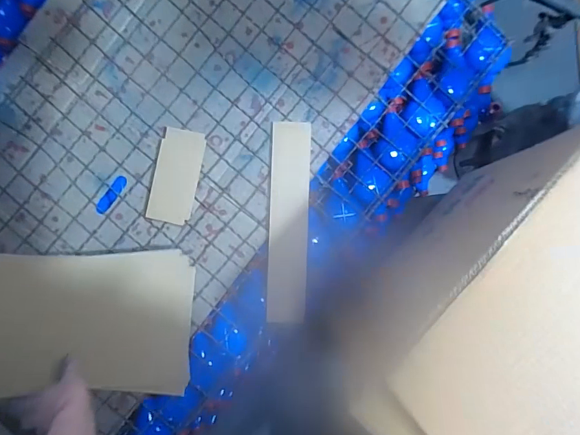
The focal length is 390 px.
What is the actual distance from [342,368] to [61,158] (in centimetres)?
65.7

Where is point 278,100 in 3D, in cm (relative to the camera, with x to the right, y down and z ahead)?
(-2.2, -21.8, 71.7)

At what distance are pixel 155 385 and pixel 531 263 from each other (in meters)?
0.756

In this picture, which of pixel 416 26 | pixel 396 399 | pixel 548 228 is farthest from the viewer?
pixel 416 26

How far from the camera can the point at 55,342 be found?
719mm

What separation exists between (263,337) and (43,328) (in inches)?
15.83

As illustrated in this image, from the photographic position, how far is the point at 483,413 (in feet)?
1.389

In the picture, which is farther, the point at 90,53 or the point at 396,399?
the point at 90,53

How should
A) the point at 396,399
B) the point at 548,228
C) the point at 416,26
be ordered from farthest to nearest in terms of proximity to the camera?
the point at 416,26 > the point at 396,399 > the point at 548,228

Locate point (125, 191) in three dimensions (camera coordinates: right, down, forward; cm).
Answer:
(-30.8, -4.8, 72.1)

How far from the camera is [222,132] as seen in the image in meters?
0.718

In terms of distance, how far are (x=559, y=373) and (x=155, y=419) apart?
68.4 centimetres

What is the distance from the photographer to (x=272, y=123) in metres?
0.716

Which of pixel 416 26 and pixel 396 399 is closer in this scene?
pixel 396 399

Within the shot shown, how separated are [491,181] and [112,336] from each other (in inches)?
29.57

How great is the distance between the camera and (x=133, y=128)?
0.713 meters

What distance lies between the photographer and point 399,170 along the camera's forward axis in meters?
0.722

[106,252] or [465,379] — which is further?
[106,252]

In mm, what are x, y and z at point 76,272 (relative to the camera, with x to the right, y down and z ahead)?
(-395, 101, 712)

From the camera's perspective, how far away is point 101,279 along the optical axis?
0.746m

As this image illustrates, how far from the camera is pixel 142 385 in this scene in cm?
82.0

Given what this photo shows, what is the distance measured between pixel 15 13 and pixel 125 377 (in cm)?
73.7

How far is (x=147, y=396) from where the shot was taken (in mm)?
744
